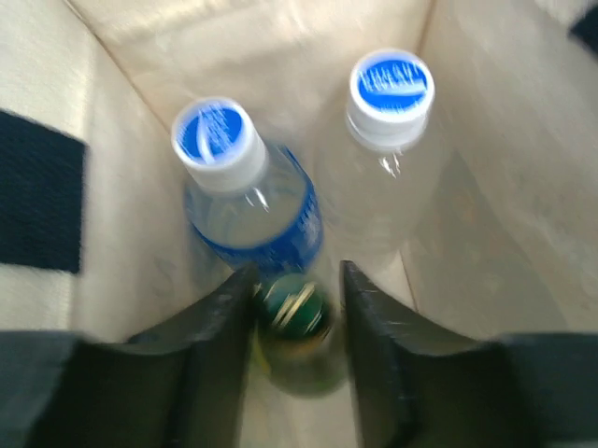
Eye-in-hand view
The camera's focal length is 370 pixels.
**How far forward, along the gripper's axis, is the bag at (486, 187) from the tips of the jaws?
[A] 1 centimetre [B] 3 centimetres**
B

**Does the bag at (486, 187) lie left or right of the jaws?
[A] left [B] right**
B

**how far to the green bottle at (294, 313) from the fingertips**
3 centimetres

